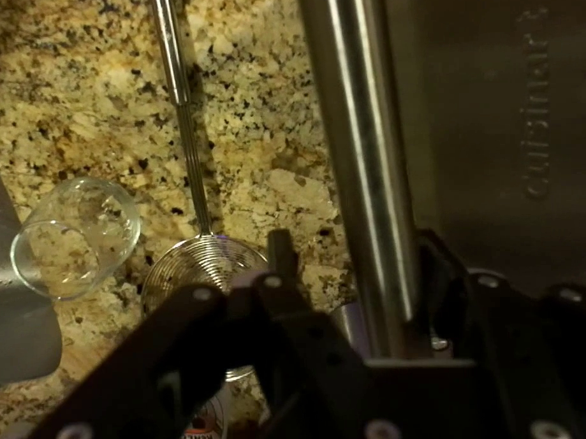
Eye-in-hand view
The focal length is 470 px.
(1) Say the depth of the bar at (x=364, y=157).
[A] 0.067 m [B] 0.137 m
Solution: B
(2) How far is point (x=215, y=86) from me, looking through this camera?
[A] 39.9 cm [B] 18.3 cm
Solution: A
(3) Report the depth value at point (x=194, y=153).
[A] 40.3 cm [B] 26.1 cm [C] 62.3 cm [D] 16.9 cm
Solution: A
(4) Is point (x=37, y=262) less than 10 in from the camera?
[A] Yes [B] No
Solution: B
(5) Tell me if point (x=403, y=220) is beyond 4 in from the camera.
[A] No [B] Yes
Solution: B
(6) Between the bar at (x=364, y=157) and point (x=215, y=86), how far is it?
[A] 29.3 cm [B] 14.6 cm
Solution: A
